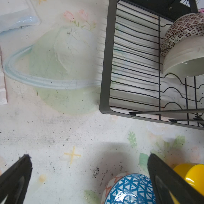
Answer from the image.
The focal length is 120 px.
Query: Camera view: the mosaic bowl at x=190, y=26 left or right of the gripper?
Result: Right!
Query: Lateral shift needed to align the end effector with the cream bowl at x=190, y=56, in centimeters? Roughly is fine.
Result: From here, 20 cm to the right.
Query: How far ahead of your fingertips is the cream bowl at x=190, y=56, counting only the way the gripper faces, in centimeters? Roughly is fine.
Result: The cream bowl at x=190, y=56 is 17 cm ahead.
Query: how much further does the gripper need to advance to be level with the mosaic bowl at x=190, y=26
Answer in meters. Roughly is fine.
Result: Around 0.21 m forward.
